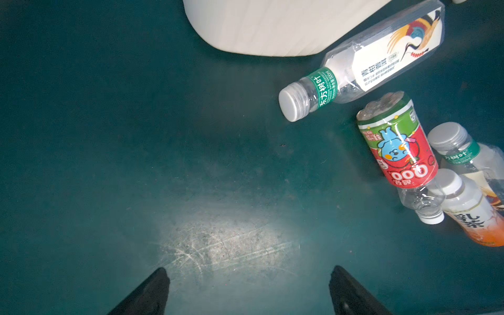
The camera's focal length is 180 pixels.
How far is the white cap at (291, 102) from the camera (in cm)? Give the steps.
Real size ~ 3.5 cm
Edge pixels: (280, 107), (308, 96)
Size in pixels = sqrt((308 - 280)**2 + (107 - 96)**2) = 30 px
Depth = focal length * real size / size in pixels = 180 * 3.5 / 30 = 21.0 cm
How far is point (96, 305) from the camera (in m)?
0.200
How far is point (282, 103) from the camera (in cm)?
22.2
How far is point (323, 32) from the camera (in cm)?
16.9
